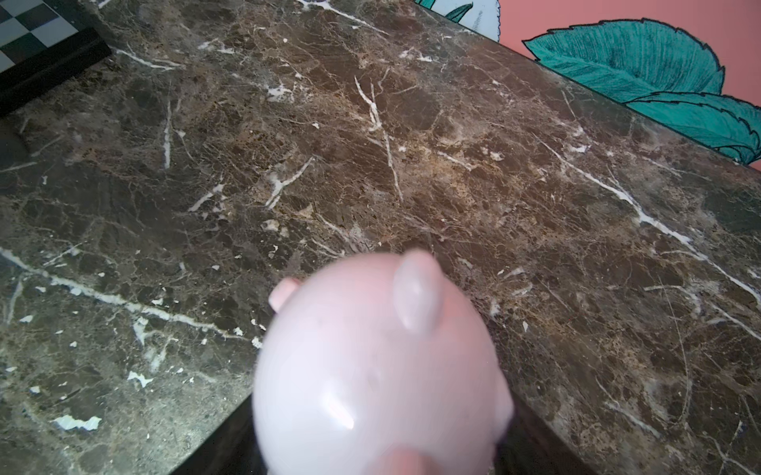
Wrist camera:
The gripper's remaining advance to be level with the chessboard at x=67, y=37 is 27.4 centimeters.
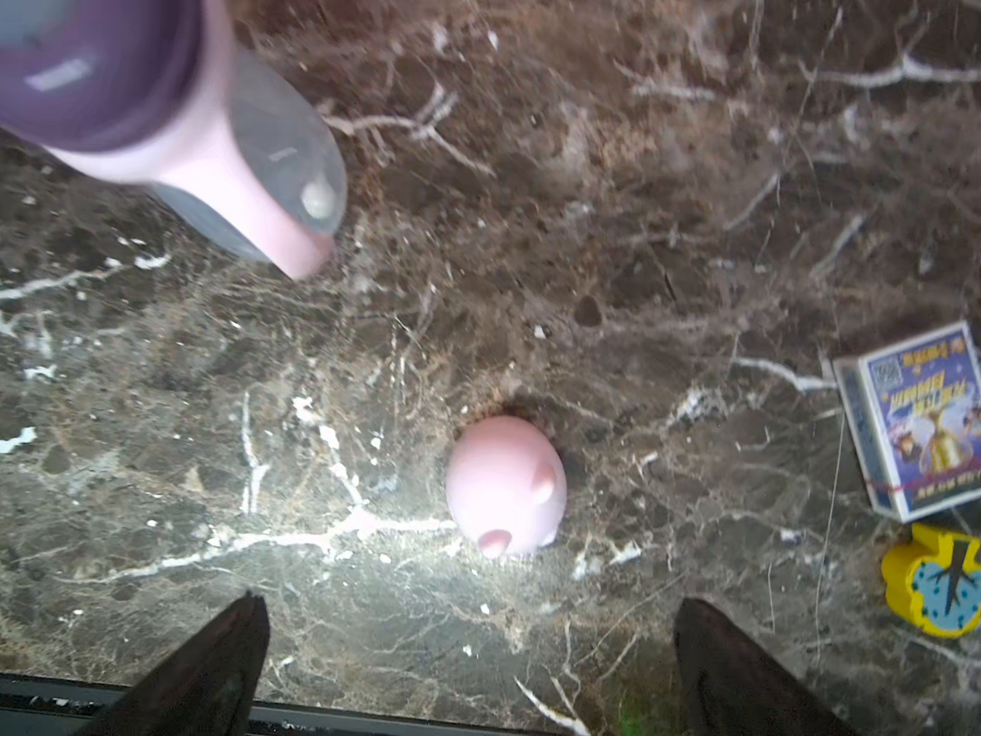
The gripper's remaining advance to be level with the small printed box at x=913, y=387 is 13.7 centimeters.
